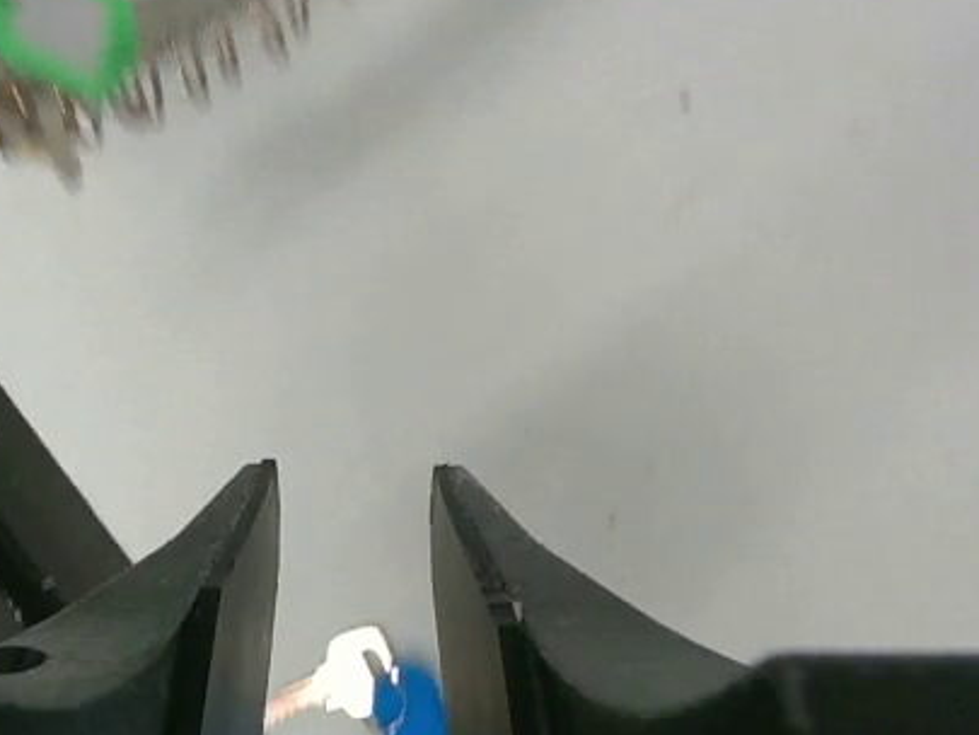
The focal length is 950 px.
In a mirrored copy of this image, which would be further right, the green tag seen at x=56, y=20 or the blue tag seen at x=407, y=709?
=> the green tag
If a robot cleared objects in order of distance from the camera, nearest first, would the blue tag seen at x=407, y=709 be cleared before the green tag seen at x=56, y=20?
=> no
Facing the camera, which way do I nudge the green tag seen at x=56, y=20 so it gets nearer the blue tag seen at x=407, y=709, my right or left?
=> left
